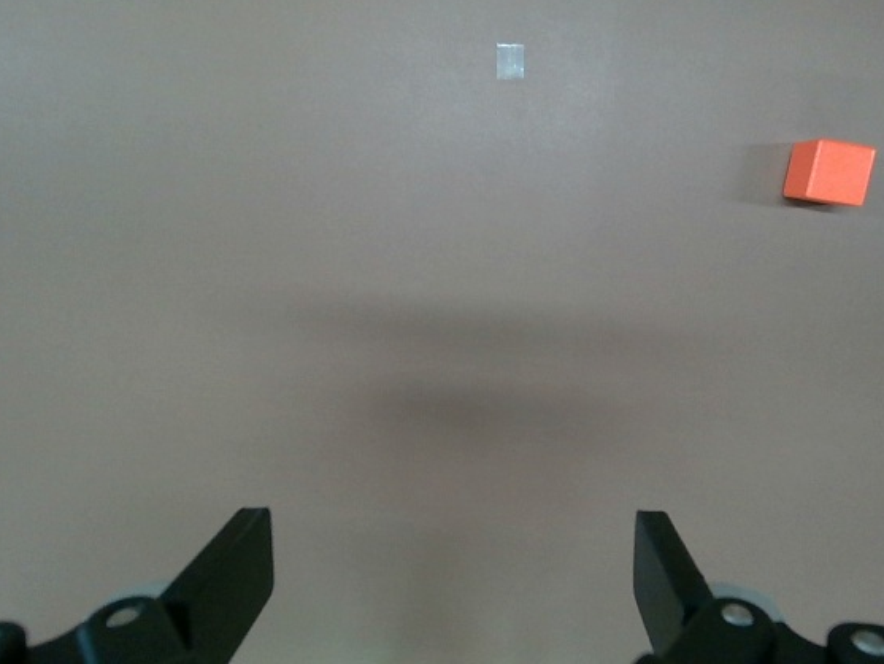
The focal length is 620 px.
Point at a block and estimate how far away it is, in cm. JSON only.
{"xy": [830, 170], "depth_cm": 50.9}
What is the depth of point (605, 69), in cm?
54.4
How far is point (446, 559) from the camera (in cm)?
62.5
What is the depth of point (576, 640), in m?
0.637
